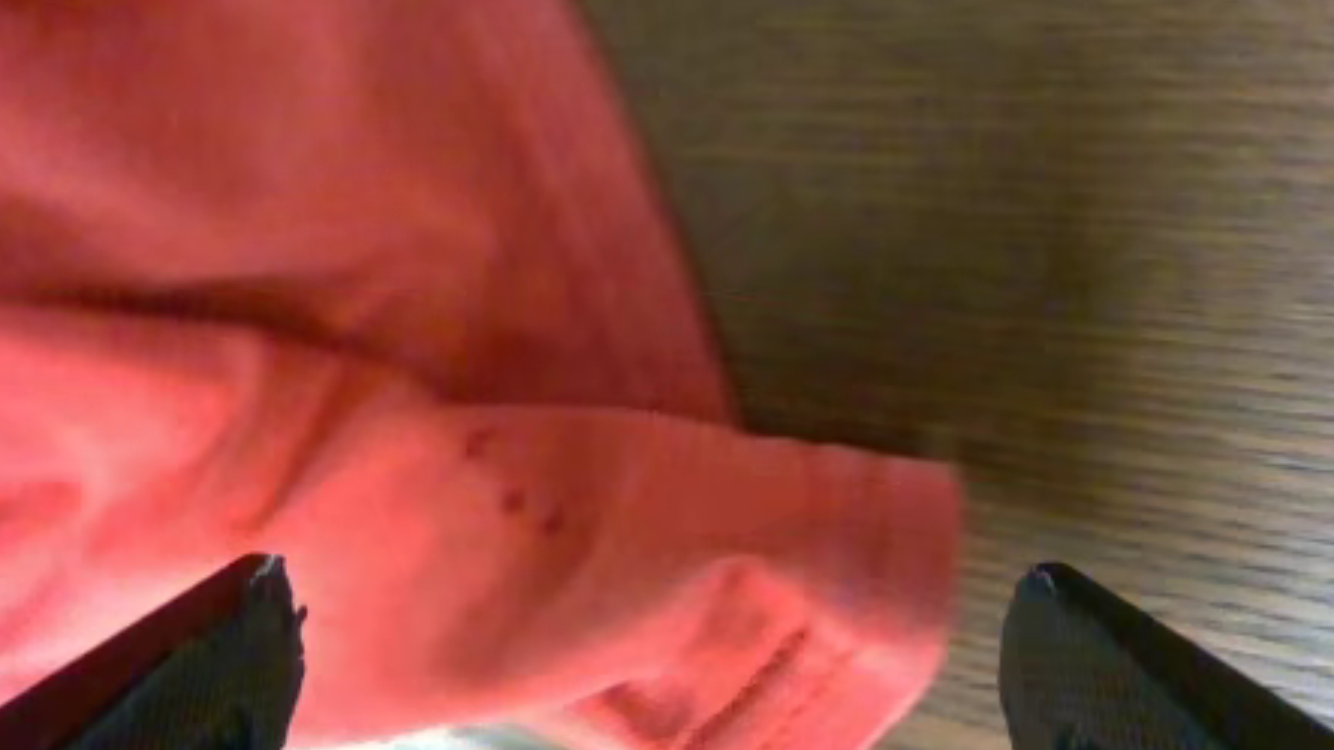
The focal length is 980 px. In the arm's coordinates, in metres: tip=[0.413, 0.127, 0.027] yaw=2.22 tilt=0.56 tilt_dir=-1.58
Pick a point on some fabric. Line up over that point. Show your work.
Fabric: pixel (194, 281)
Going straight down, the gripper lands at: (762, 508)
Offset right in the image ≈ -0.099 m
Offset up in the image ≈ 0.023 m
Image right, in the arm's axes = (cos(yaw), sin(yaw)) = (cos(2.22), sin(2.22)) = (-0.605, 0.797)
Image up, in the arm's axes = (-sin(yaw), cos(yaw)) = (-0.797, -0.605)
Move = offset right × image right + offset up × image up = -0.099 × (-0.605, 0.797) + 0.023 × (-0.797, -0.605) = (0.042, -0.093) m
Target = tip + move = (0.413, 0.127) + (0.042, -0.093) = (0.455, 0.034) m
Distance to move = √(0.042² + (-0.093)²) = 0.102 m
Lined up before moving (within 0.02 m)? 0.102 ≥ 0.02, so no
